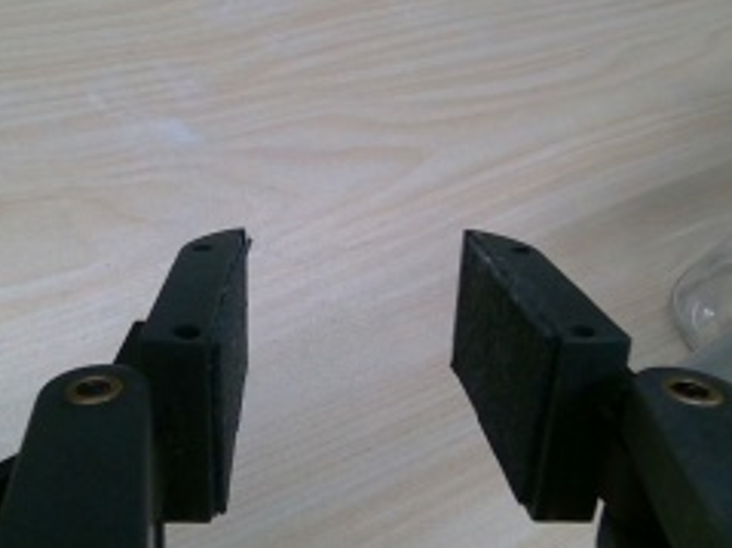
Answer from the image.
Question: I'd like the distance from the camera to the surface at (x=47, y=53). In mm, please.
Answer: 234 millimeters.

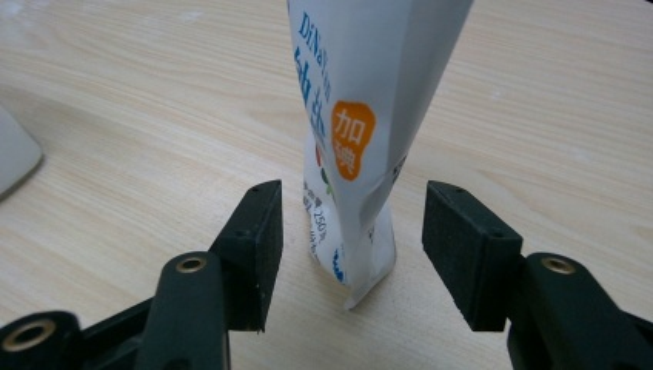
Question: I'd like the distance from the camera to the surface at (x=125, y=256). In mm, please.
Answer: 169 millimeters.

